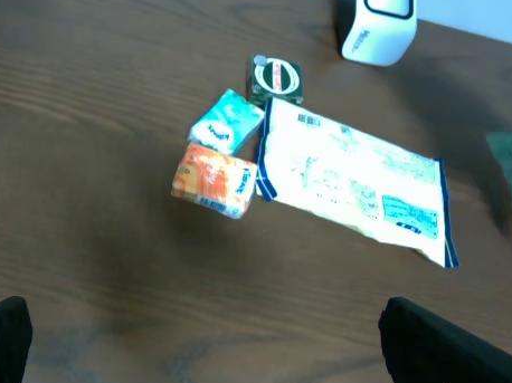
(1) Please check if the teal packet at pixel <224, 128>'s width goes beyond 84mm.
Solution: nope
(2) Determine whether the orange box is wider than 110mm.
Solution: nope
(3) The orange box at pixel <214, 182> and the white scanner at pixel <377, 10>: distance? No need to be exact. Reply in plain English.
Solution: The distance is about 334mm.
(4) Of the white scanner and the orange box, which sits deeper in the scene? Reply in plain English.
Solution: The white scanner is farther.
